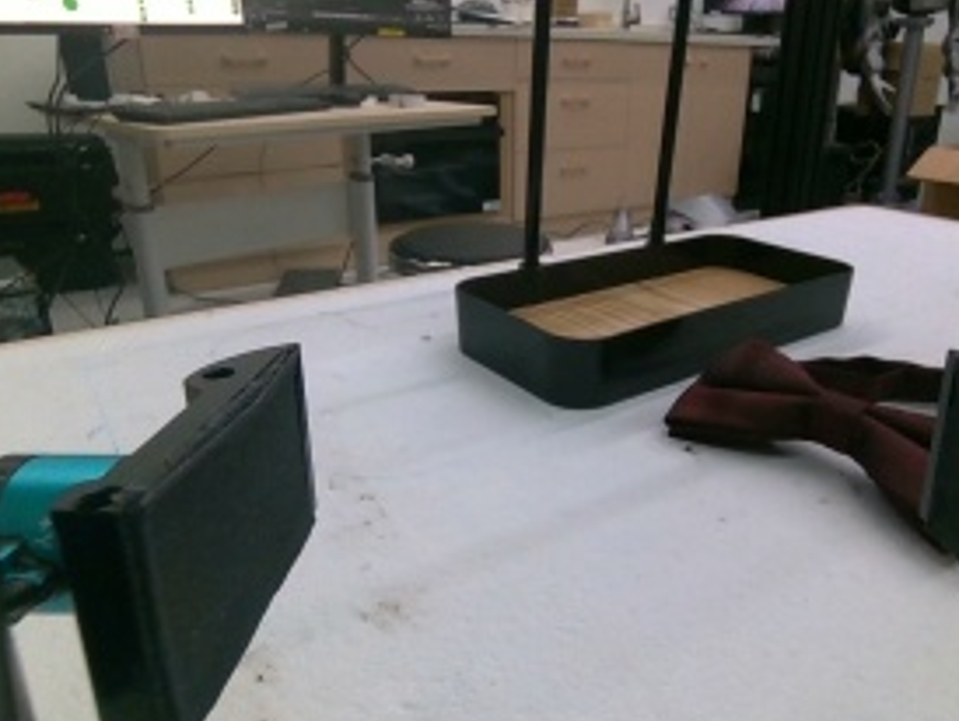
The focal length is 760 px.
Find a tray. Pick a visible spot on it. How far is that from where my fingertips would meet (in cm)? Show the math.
Where the fingertips would meet: at (608, 400), depth ≈ 11.4 cm
Tray: at (617, 295), depth ≈ 41.0 cm
Ahead = object depth - fingertip depth = 41.0 - 11.4 = 29.6 cm
Right of the fingertips ≈ 3.0 cm
Down from the fingertips ≈ -3.7 cm
Straight-line distance = √(ahead² + right² + down²) = √(29.6² + 3.0² + (-3.7)²) = 30.0 cm
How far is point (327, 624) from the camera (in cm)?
19.0
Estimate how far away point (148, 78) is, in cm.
217.3
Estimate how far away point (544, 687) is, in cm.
17.2
